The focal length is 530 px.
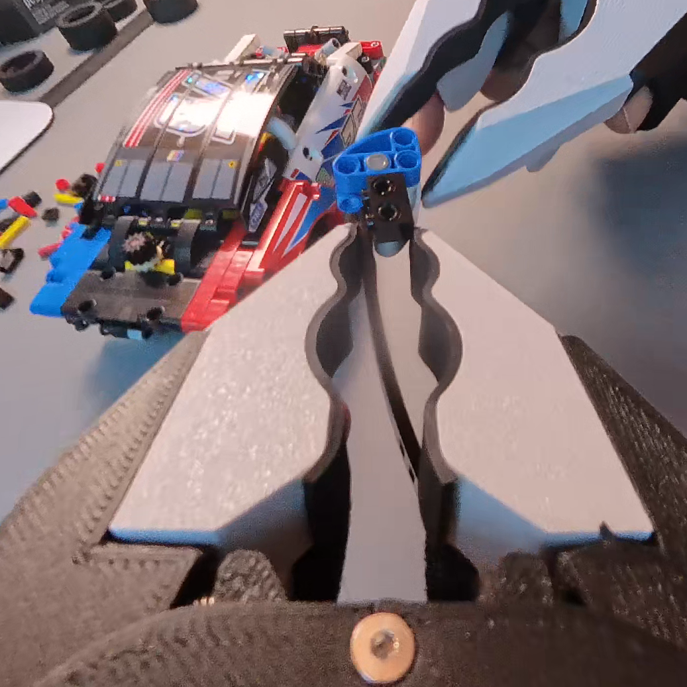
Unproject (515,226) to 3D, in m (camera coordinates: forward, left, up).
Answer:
(0.244, -0.083, 0.058)

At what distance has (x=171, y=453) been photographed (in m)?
0.078

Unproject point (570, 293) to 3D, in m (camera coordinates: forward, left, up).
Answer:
(0.219, -0.098, 0.023)

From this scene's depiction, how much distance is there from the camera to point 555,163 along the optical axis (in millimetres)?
257

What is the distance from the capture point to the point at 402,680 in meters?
0.053

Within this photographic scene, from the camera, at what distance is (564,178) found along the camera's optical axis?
25.1 cm

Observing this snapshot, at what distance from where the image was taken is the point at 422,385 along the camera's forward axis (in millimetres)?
215

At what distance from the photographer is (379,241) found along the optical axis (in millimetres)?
132

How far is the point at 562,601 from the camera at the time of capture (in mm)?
64

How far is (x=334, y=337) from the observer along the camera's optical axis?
10.4cm

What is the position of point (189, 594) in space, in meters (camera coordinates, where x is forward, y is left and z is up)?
(0.065, 0.016, -0.027)

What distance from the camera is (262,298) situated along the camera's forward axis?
106mm
